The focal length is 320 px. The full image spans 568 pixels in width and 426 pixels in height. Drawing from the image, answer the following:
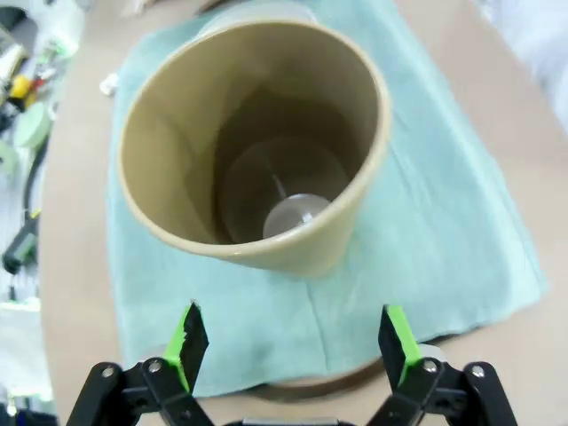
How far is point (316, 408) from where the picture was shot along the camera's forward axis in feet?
0.68

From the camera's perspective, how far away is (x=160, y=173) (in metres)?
0.12

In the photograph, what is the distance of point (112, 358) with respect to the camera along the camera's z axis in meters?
0.25

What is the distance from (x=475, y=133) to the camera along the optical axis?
0.24m

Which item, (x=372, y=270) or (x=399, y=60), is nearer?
(x=372, y=270)

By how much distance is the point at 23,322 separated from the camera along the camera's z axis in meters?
0.37

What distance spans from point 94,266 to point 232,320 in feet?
0.53

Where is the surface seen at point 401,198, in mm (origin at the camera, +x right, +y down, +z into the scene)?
(85, -17, 233)

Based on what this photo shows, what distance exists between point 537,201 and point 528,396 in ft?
0.52

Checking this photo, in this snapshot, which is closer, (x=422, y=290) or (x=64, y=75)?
(x=422, y=290)

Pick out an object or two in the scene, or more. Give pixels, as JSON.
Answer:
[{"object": "cup", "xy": [258, 151]}]

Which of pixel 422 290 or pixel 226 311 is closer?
pixel 422 290

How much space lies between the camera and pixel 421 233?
0.730 ft

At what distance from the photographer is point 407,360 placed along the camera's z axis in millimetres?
95

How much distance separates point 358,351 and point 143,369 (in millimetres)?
152

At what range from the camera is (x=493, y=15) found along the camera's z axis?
268mm

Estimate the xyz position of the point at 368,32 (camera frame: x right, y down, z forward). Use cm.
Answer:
(8.4, -19.7, 29.1)

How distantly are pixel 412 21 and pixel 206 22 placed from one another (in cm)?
23.6
